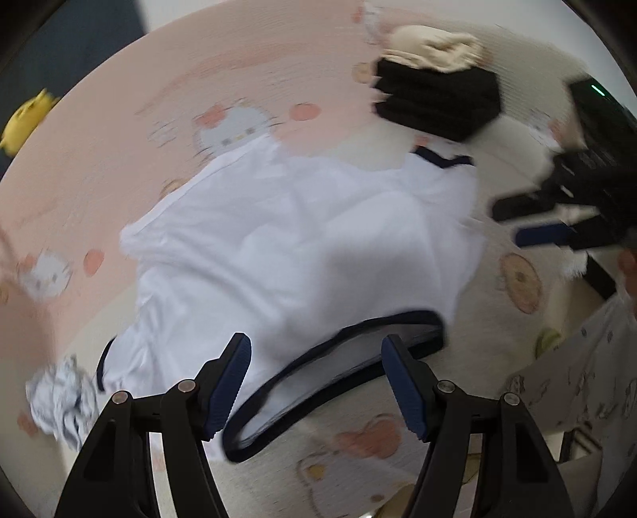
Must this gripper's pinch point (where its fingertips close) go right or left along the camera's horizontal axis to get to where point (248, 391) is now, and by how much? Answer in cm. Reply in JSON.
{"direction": "left", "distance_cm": 5.1}

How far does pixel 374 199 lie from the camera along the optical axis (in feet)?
0.82

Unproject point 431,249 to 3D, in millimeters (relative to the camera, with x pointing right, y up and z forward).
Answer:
(104, 20, 202)

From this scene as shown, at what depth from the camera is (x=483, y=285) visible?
0.587ft

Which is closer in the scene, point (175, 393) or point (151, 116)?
point (175, 393)

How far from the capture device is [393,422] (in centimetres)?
14.0

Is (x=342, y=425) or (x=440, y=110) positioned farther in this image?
(x=440, y=110)

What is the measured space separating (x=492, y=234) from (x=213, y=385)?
0.873 feet

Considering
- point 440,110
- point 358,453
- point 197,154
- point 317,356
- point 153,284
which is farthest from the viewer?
point 197,154

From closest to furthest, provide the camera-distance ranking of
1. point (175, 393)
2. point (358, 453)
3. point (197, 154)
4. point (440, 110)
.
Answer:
point (175, 393)
point (358, 453)
point (440, 110)
point (197, 154)

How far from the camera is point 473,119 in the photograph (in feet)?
0.92

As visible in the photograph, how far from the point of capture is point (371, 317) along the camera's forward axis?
0.18 m

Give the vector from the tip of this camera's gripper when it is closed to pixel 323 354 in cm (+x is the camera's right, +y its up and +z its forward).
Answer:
(0.6, -2.6, 4.3)

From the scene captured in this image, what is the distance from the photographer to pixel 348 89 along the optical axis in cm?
51.6

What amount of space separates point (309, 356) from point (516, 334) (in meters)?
0.17

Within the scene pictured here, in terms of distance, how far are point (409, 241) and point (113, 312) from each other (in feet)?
1.37

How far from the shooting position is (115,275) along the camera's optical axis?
1.102ft

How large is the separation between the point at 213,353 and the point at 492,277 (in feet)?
0.83

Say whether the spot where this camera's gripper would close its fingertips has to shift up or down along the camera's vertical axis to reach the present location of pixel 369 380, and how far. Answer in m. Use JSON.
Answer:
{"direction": "down", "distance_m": 0.044}

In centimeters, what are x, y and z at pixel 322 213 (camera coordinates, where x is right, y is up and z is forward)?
(0.7, 6.2, 25.9)

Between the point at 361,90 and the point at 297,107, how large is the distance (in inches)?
7.70

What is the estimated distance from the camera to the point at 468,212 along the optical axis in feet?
0.74

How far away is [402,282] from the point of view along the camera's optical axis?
0.625ft

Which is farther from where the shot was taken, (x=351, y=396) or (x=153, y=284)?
(x=153, y=284)

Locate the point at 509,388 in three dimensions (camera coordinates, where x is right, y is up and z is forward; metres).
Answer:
(0.146, -0.088, 0.125)

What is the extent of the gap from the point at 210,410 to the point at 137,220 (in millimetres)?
475

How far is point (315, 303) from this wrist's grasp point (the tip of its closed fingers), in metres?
0.07
